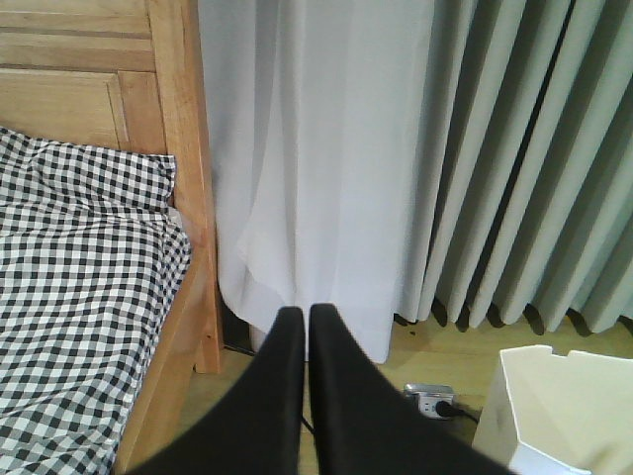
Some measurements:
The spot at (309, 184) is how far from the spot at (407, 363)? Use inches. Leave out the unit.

23.8

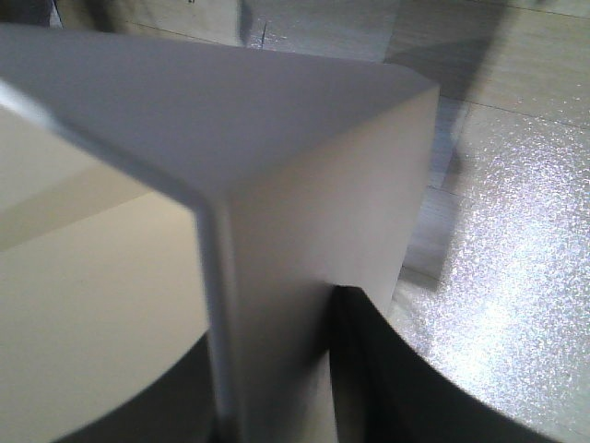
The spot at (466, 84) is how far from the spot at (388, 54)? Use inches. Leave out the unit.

6.4

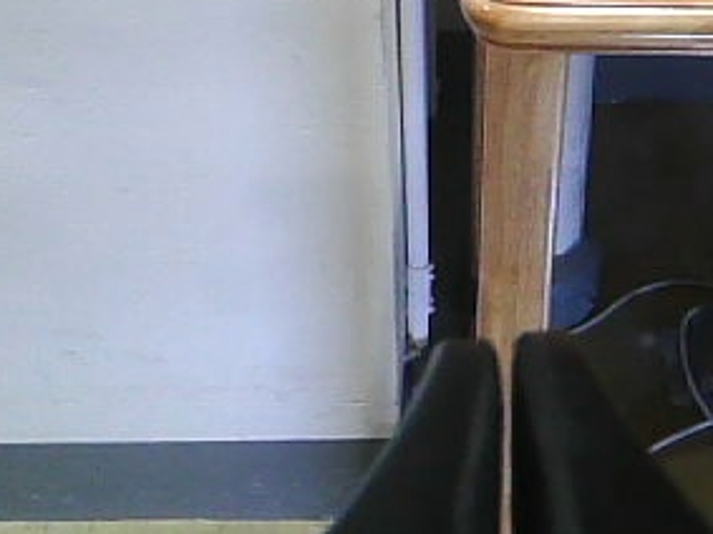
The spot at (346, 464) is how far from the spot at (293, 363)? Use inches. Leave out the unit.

5.2

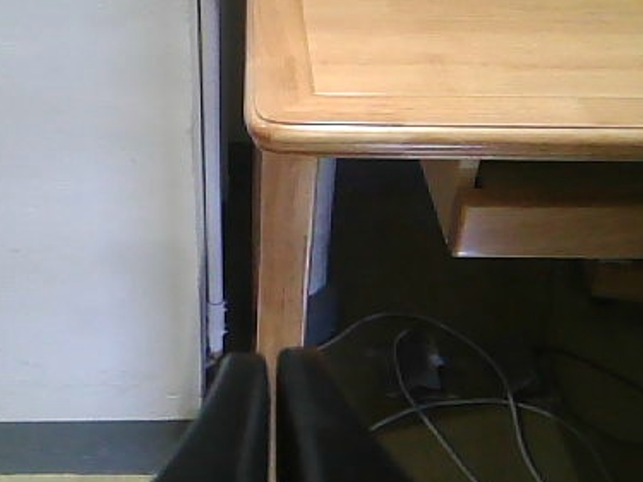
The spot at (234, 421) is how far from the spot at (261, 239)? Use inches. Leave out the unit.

19.6

